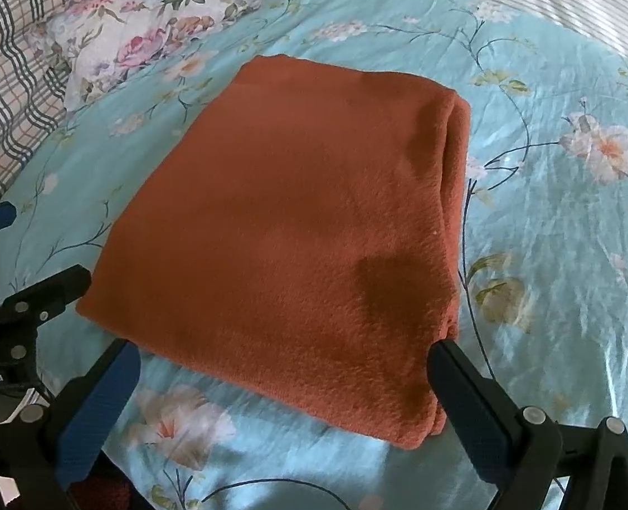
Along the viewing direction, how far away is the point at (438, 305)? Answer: About 15.7 cm.
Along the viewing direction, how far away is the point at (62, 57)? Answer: About 42.1 cm.
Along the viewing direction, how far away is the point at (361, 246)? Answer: About 18.6 cm.
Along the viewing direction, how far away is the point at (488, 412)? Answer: About 7.3 cm.
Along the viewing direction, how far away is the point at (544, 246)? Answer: About 19.8 cm.
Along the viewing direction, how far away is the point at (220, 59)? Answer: About 43.2 cm.
